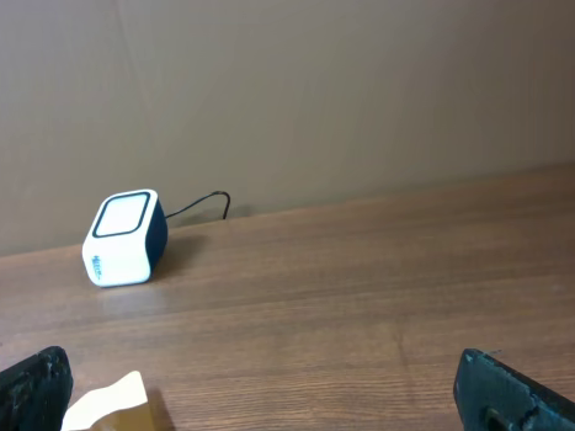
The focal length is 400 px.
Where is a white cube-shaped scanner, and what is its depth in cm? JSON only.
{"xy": [123, 246], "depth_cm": 50.1}
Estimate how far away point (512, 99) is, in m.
0.549
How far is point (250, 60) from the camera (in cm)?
55.0
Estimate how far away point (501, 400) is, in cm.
7.7
